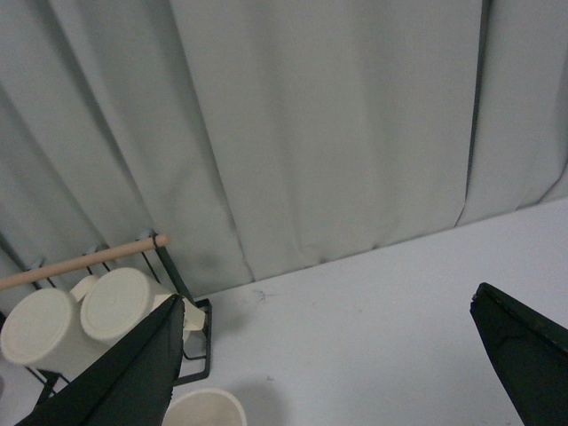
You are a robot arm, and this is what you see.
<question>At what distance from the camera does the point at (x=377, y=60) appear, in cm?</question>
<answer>I'd estimate 36.3 cm.</answer>
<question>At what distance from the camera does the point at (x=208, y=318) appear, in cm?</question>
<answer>I'd estimate 47.7 cm.</answer>
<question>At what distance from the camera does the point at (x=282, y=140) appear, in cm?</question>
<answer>I'd estimate 39.7 cm.</answer>
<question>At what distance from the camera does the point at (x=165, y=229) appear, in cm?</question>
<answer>I'd estimate 43.7 cm.</answer>
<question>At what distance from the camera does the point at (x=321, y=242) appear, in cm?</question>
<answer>I'd estimate 51.0 cm.</answer>
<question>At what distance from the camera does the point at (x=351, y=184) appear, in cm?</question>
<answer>I'd estimate 45.5 cm.</answer>
